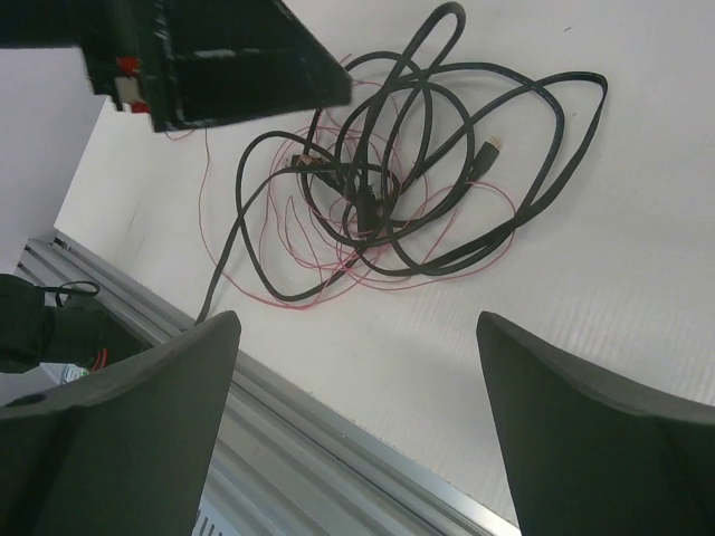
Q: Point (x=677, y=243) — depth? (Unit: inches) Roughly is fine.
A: Estimated at 10 in.
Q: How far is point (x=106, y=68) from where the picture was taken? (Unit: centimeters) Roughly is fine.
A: The camera is 16 cm from point (x=106, y=68).
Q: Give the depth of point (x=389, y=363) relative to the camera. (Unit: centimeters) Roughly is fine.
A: I'd estimate 32 cm.
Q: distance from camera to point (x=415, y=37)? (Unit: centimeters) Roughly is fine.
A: 34 cm or so.
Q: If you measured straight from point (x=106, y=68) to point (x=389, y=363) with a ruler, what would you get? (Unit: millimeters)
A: The distance is about 244 mm.
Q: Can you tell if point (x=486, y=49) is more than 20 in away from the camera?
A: no
